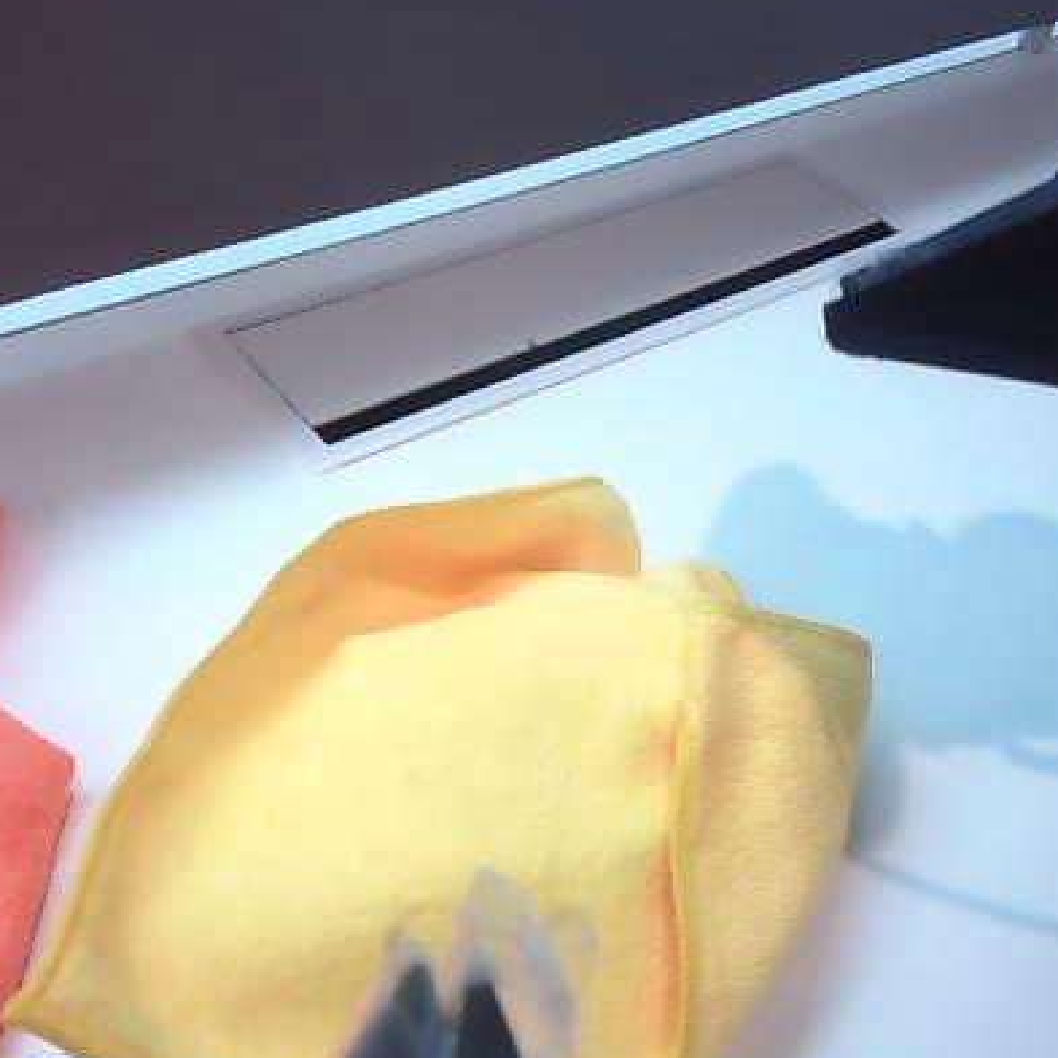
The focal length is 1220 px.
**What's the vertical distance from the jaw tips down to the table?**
24.2cm

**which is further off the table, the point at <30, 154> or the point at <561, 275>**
The point at <30, 154>

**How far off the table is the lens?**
33.6cm

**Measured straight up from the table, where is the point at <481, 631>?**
6.2cm

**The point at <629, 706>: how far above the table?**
7.2cm

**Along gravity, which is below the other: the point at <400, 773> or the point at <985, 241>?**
The point at <400, 773>

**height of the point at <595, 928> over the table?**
5.3cm

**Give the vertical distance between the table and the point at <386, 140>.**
5.5cm

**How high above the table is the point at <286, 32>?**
11.5cm

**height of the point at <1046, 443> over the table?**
0.0cm

